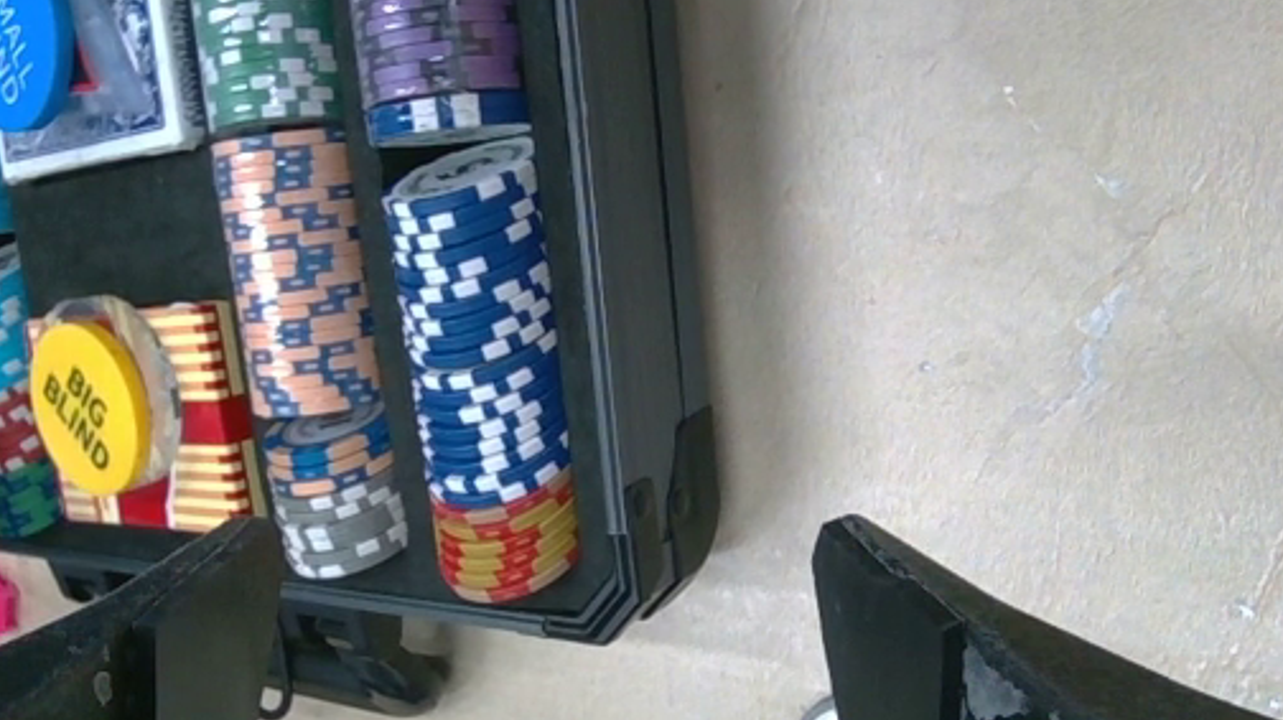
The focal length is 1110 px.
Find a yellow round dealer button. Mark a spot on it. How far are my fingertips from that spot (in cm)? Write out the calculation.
Where the fingertips would meet: at (545, 538), depth ≈ 15.0 cm
Yellow round dealer button: at (90, 393), depth ≈ 30.4 cm
Forward = object depth − fingertip depth = 30.4 − 15.0 = 15.4 cm
Right of the fingertips ≈ -12.7 cm
Down from the fingertips ≈ -2.4 cm
Total distance = √(forward² + right² + down²) = √(15.4² + (-12.7)² + (-2.4)²) = 20.1 cm
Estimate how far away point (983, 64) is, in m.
0.228
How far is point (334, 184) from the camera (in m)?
0.261
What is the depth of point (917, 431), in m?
0.252
